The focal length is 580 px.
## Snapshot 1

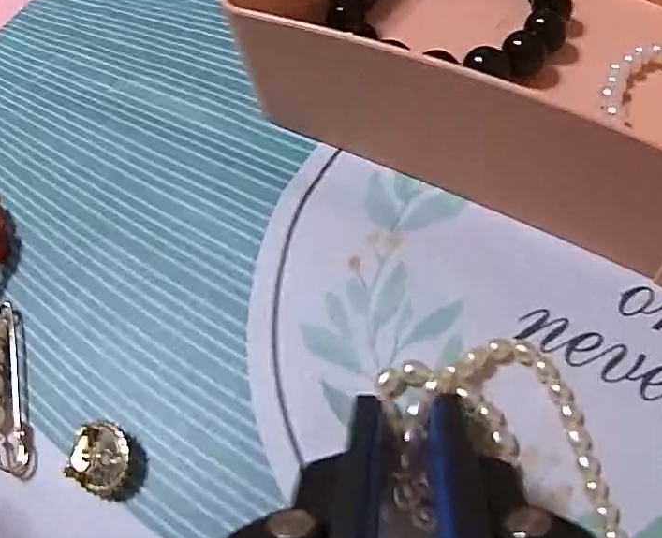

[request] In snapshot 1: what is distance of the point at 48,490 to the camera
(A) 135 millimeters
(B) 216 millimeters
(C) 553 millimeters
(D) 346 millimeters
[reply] (A) 135 millimeters
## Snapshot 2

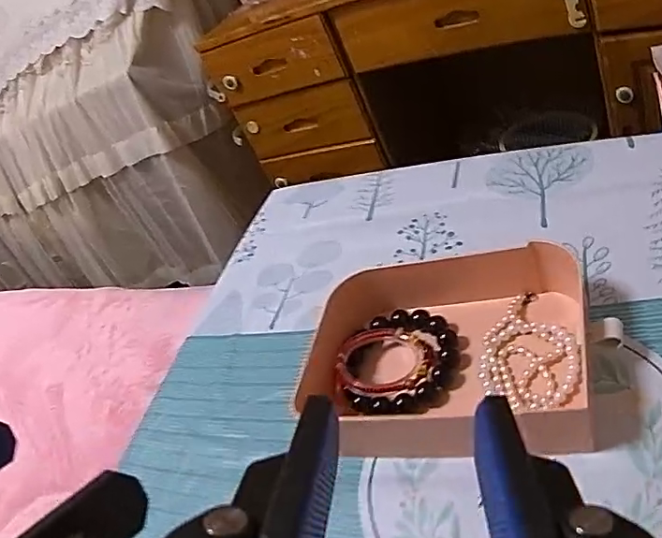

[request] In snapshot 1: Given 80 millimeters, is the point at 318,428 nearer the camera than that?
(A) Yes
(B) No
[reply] (B) No
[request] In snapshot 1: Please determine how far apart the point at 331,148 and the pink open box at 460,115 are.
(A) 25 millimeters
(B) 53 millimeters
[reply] (B) 53 millimeters
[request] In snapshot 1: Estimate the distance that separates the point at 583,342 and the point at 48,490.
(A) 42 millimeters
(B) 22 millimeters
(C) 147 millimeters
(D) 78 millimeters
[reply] (C) 147 millimeters
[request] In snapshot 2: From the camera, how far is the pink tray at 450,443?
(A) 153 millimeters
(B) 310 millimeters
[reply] (B) 310 millimeters
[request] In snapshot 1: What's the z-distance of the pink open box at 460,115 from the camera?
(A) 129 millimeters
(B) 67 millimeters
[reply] (A) 129 millimeters
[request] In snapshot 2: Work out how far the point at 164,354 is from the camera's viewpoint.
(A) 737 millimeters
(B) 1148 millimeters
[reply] (A) 737 millimeters
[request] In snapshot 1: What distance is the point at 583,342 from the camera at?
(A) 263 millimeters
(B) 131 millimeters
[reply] (B) 131 millimeters
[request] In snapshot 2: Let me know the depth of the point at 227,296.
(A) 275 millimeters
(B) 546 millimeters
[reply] (B) 546 millimeters
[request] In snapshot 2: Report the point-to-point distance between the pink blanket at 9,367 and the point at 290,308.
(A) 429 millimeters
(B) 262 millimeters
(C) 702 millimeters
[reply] (C) 702 millimeters
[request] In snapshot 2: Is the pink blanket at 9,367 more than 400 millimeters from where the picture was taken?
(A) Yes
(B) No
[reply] (A) Yes
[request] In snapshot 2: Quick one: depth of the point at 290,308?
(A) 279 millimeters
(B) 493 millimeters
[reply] (B) 493 millimeters
